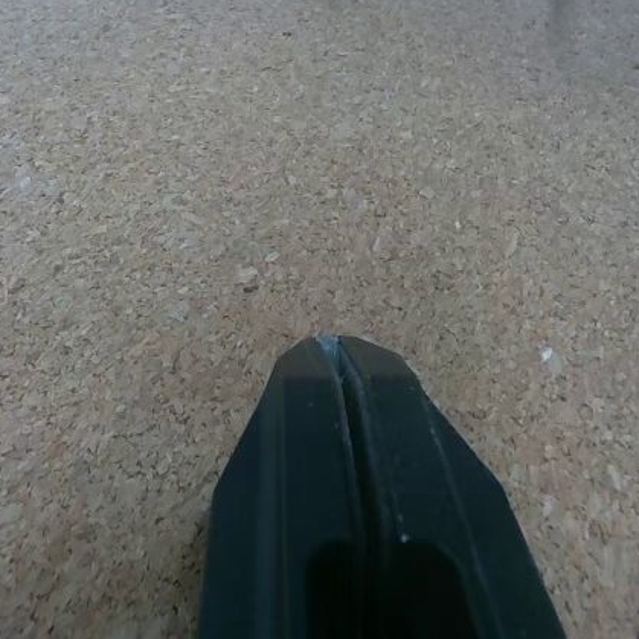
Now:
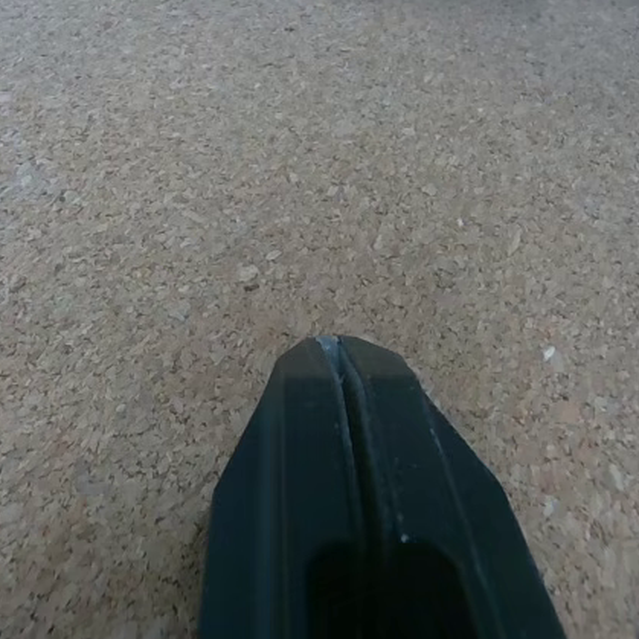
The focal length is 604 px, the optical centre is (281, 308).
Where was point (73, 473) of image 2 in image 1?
[73, 473]
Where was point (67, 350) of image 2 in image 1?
[67, 350]
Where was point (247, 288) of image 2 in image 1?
[247, 290]
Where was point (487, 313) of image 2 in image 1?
[485, 315]
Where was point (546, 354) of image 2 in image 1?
[544, 355]
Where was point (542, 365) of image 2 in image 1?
[539, 366]
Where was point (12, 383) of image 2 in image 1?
[11, 384]
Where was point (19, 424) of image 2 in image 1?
[18, 425]
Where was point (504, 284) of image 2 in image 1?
[501, 286]
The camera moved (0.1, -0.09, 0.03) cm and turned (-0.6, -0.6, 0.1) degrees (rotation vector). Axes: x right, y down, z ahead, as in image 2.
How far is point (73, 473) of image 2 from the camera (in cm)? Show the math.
In image 1: (73, 473)
Lens distortion: small
Without the rotation = (73, 473) rotated by (0.6, 0.6, -0.1) degrees = (81, 466)
Shift in x = 81 − 73 = 8 px, too small to triangulate
Depth ≈ 9.1 cm
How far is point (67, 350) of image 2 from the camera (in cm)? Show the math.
In image 1: (67, 350)
Lens distortion: small
Without the rotation = (67, 350) rotated by (0.6, 0.6, -0.1) degrees = (74, 344)
Shift in x = 74 − 67 = 7 px, too small to triangulate
Depth ≈ 10.4 cm
